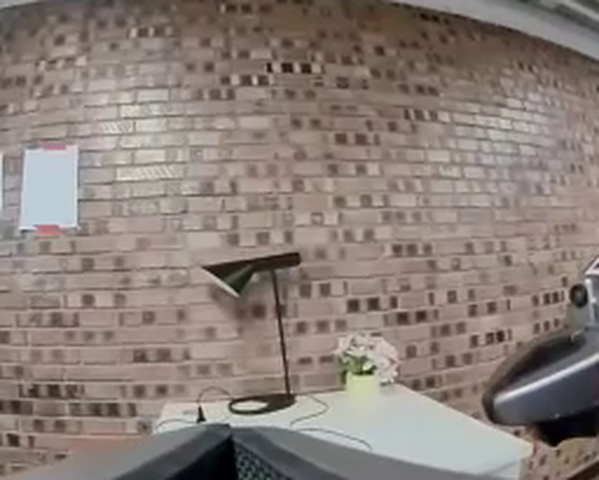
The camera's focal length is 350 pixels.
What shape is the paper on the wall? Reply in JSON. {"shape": "rectangle"}
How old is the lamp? The photo can't show how old the lamp is.
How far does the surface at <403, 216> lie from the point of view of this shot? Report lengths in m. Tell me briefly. Approximately 1.31 m.
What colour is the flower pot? Yellow-green
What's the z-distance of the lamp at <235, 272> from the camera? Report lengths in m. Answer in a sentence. I'd estimate 1.00 m.
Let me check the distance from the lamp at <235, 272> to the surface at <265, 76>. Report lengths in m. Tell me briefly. Straight line: 0.76 m.
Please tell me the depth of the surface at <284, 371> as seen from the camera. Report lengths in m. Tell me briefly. Approximately 1.12 m.
